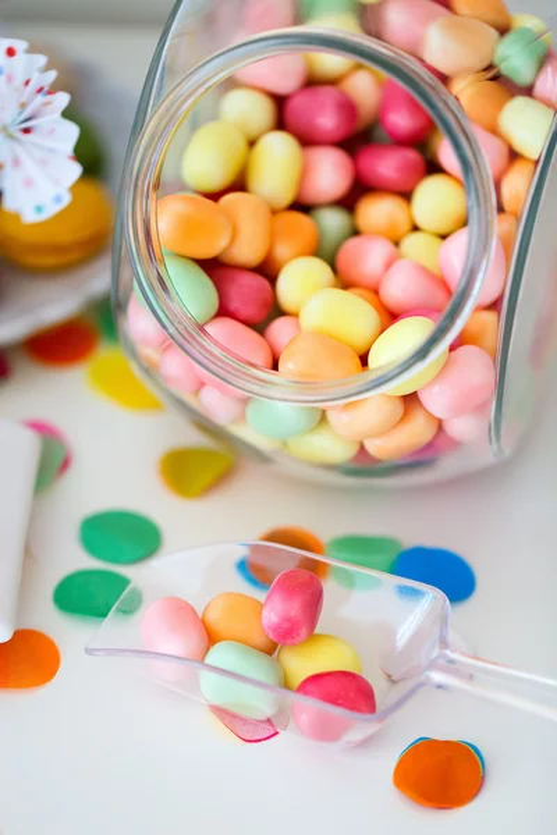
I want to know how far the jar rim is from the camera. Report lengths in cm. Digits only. 43.5
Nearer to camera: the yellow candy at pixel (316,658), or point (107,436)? yellow candy at pixel (316,658)
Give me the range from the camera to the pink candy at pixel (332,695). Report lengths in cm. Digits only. 39.8
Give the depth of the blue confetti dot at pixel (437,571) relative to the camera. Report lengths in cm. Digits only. 44.8
